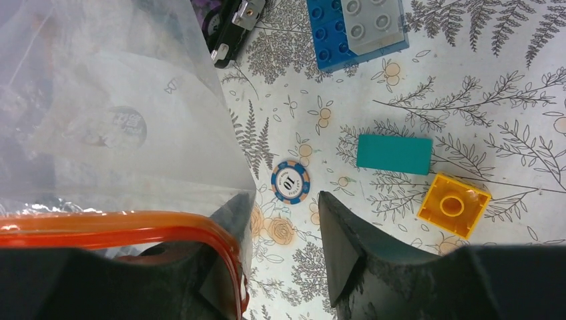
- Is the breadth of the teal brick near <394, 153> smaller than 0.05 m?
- yep
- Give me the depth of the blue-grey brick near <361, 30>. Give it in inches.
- about 7.1 in
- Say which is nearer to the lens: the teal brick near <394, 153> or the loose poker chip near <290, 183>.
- the teal brick
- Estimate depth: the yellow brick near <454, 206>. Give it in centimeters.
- about 18.1 cm
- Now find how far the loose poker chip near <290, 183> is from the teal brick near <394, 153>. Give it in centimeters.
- about 9.8 cm
